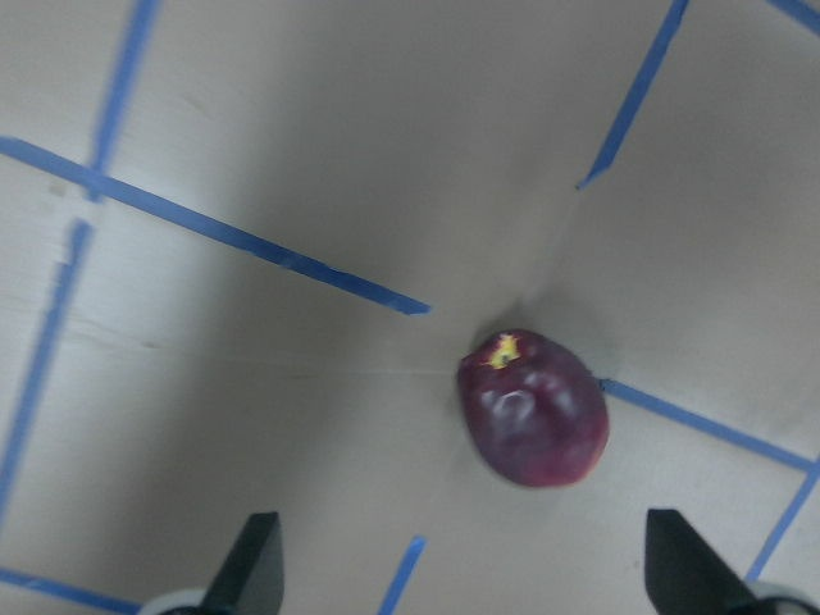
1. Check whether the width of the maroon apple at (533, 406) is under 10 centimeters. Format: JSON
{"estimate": true}
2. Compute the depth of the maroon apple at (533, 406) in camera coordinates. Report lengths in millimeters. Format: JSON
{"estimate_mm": 320}
